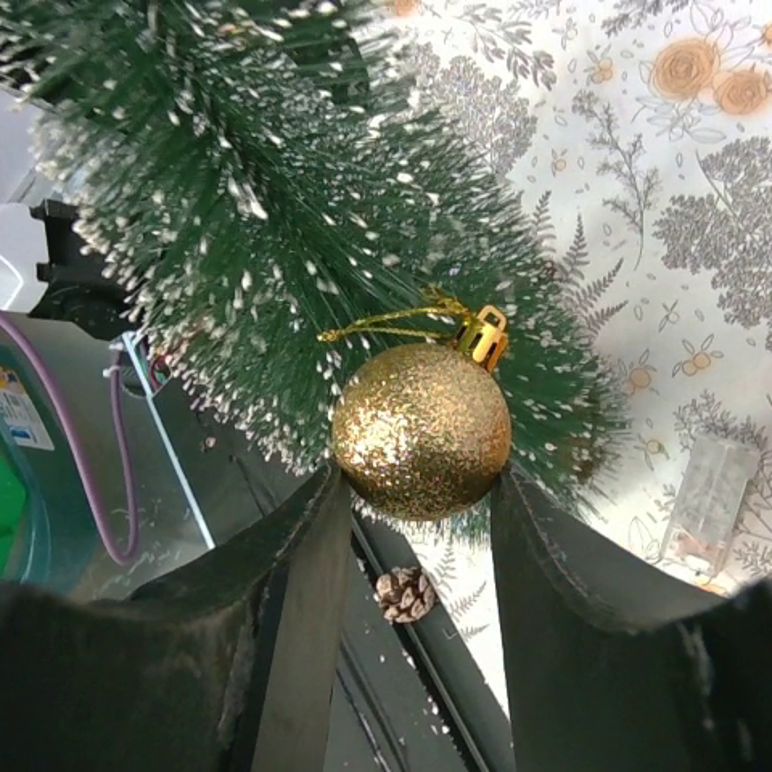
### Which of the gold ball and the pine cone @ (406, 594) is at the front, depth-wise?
the gold ball

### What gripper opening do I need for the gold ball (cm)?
3.5 cm

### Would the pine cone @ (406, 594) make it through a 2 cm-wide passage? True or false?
false

